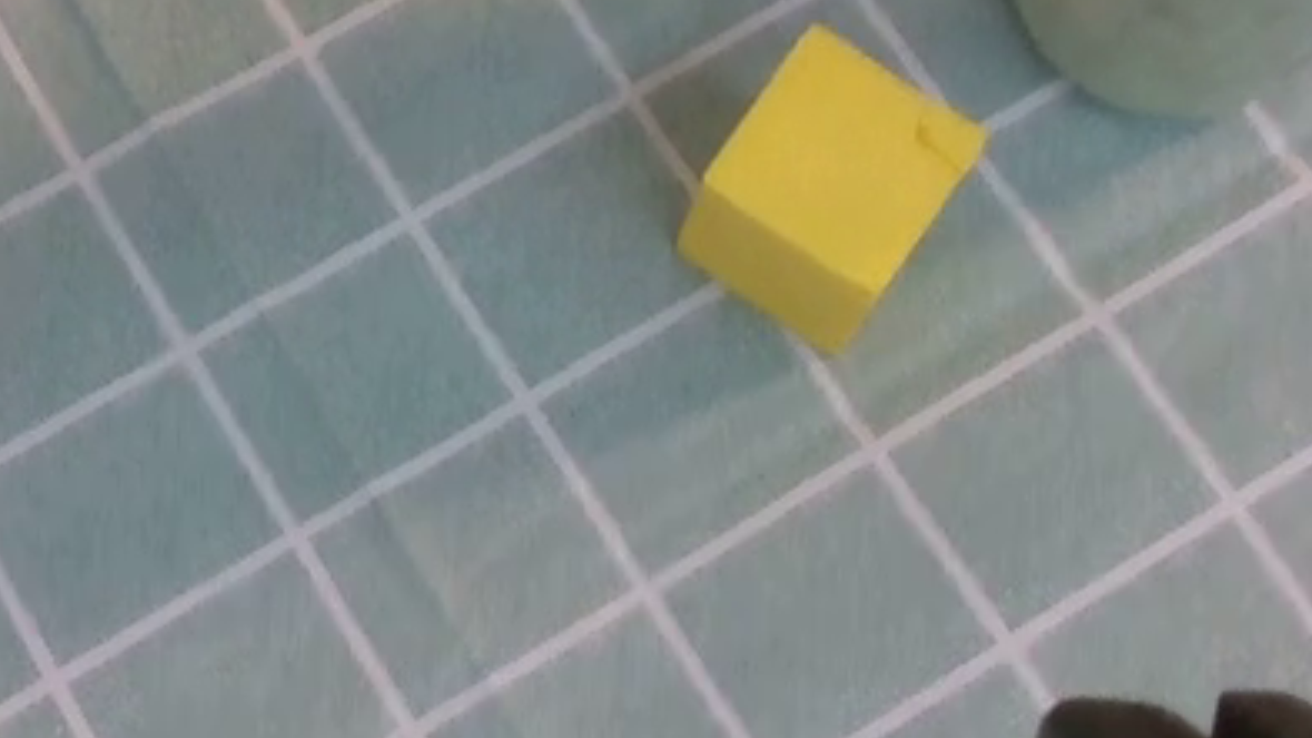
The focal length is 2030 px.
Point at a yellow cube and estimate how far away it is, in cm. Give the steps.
Location: (846, 161)
Endpoints: (749, 298), (900, 82)
Span in the image = √((900 - 749)² + (298 - 82)²) = 264 px
True span ≈ 4.6 cm
Depth = focal length · true span / span in the image = 2030 · 4.6 / 264 = 35.4 cm
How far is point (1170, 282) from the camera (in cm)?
36.7
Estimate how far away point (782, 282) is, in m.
0.347
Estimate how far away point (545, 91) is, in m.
0.378
